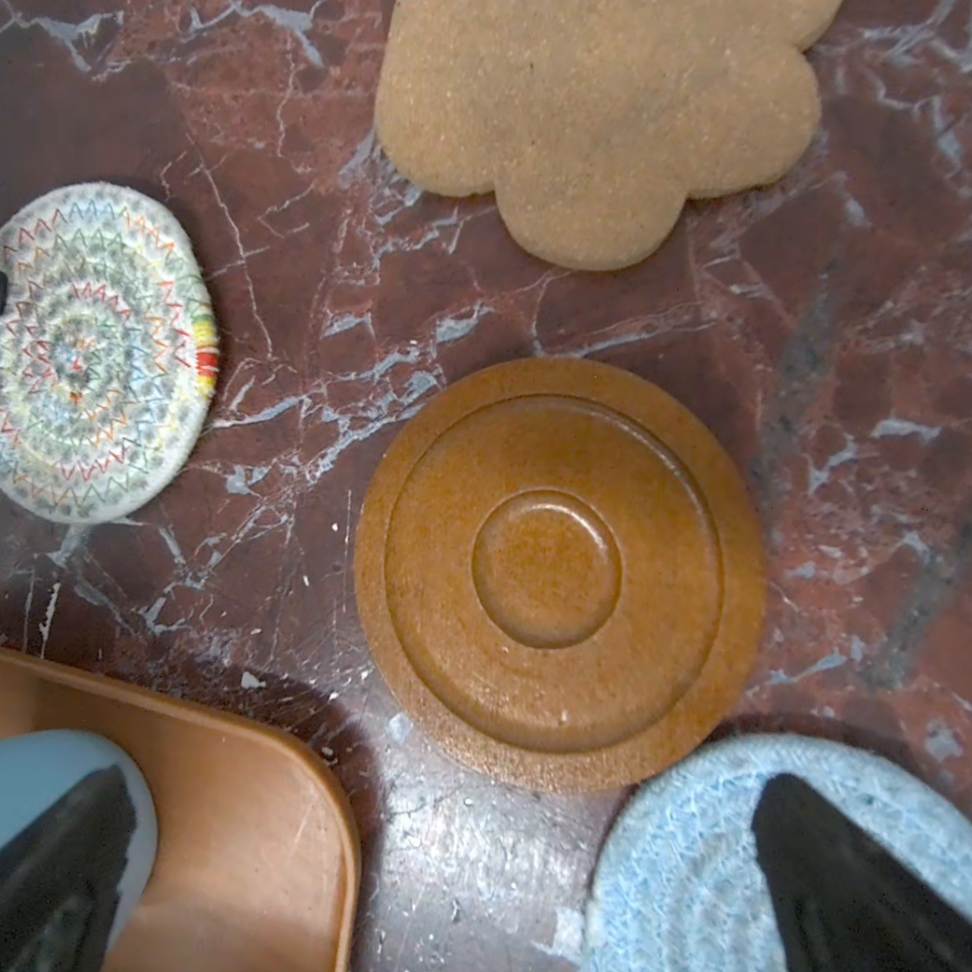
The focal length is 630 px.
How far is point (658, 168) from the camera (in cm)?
16.9
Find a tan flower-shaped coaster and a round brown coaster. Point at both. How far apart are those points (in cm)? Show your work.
Tan flower-shaped coaster: pixel (609, 13), depth ≈ 17.4 cm
Round brown coaster: pixel (559, 531), depth ≈ 17.4 cm
Difference across the image ≈ 13.4 cm
Depth difference = 17.4 - 17.4 = 0.0 cm
Total distance = sqrt(difference across the image^2 + depth difference^2) = sqrt(13.4^2 + 0.0^2) = 13.4 cm
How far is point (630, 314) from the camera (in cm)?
17.8
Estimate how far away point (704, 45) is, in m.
0.17
